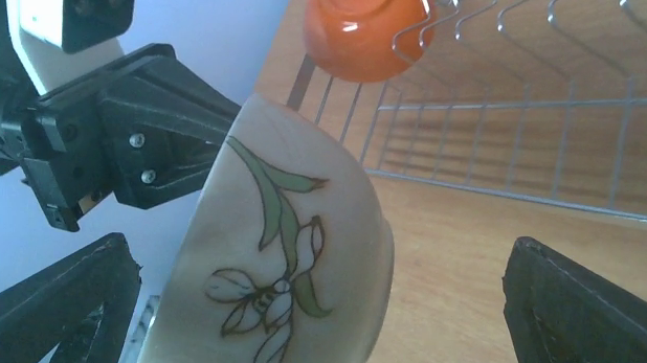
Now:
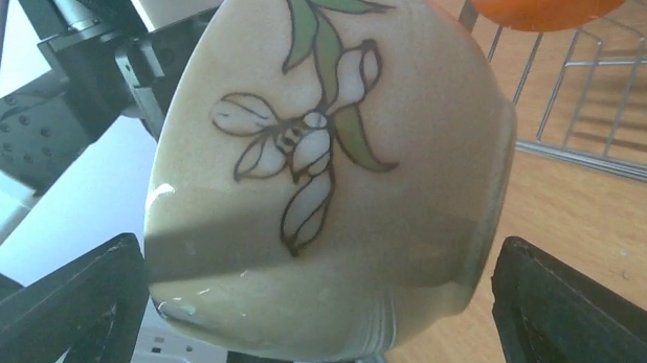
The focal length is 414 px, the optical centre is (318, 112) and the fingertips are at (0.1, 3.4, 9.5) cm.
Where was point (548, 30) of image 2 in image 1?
[365, 82]
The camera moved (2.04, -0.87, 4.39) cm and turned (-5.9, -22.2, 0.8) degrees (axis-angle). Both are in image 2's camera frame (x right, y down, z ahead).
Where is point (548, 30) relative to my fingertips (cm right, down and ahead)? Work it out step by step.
Same point in image 1: (365, 82)
Lens distortion: small
With the camera's turn undone = (365, 82) rotated by (5.9, 22.2, -0.8) degrees = (546, 29)
Shift in x = 546 - 548 = -2 px, too small to triangulate
Depth by eye ~ 25.7 cm
Right of the camera = (x - centre x) * depth / focal length = (548 - 318) * 25.7 / 414 = 14.3 cm
Down from the camera = (y - centre y) * depth / focal length = (30 - 112) * 25.7 / 414 = -5.1 cm
Offset = (right, down, depth) - fingertips = (14.3, -5.1, 25.7) - (0.1, 3.4, 9.5) = (14.2, -8.5, 16.2) cm
Between the fingers? no
